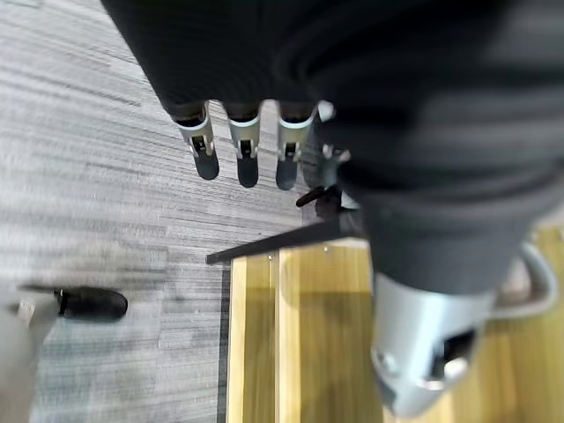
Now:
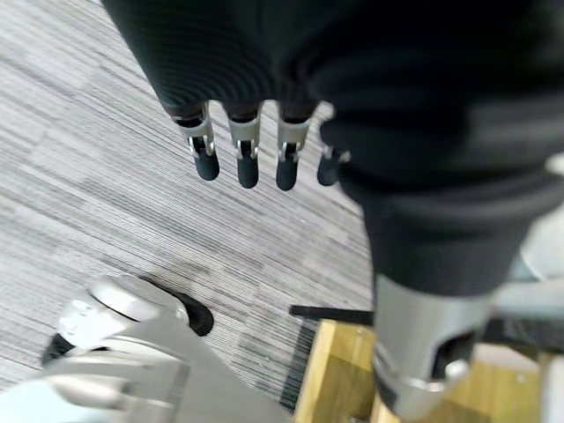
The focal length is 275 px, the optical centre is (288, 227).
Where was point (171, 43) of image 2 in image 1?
on the gripper
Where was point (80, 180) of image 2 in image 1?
out of view
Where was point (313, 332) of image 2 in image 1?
[230, 272]
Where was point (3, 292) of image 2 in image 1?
out of view
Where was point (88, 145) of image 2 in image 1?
out of view
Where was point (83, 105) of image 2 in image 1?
out of view
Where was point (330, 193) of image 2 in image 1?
hidden
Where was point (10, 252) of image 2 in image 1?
out of view
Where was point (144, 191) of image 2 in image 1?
out of view
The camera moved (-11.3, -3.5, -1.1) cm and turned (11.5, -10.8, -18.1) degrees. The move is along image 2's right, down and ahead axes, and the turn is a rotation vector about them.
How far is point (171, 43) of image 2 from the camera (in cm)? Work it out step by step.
Same point in image 1: it moves with the camera, so can't triangulate
Depth by eye: about 6.9 cm
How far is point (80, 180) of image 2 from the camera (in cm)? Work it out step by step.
Same point in image 1: out of view, so can't triangulate
Depth by eye: about 50.7 cm
